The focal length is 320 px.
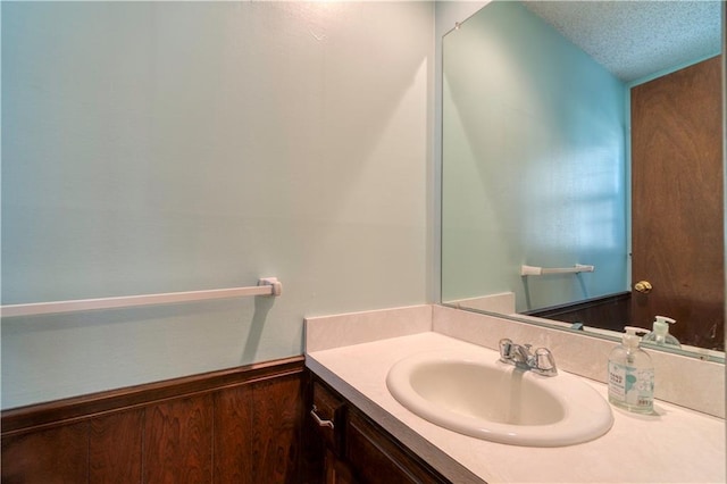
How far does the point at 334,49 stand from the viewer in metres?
1.09

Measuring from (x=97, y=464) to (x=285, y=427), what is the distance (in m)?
0.46

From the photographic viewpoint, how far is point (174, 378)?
833mm

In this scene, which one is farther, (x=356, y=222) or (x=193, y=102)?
(x=356, y=222)

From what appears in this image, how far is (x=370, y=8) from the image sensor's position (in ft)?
3.84

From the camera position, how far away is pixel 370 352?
104 cm

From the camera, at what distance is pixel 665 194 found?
2.80ft

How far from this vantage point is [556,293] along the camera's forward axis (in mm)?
1068

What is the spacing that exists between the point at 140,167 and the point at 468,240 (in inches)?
44.9

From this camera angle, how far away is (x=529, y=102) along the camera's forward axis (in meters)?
1.23

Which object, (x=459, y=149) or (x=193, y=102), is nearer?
(x=193, y=102)

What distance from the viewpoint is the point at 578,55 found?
113cm

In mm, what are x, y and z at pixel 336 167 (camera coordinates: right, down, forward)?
(-91, -255, 1082)

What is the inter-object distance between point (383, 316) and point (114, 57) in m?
1.07

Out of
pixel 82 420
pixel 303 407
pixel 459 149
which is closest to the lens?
pixel 82 420

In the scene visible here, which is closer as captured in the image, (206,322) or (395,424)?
(395,424)

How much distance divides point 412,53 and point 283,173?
30.4 inches

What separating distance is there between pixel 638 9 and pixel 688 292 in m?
0.83

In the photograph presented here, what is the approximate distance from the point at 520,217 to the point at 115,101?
132 cm

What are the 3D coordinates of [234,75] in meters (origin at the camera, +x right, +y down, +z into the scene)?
(-0.37, -0.48, 0.92)

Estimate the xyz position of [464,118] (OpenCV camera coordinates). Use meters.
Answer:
(0.42, -0.52, 1.33)

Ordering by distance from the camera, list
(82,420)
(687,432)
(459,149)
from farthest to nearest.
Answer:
(459,149)
(82,420)
(687,432)

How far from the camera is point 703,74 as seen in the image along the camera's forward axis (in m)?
0.78
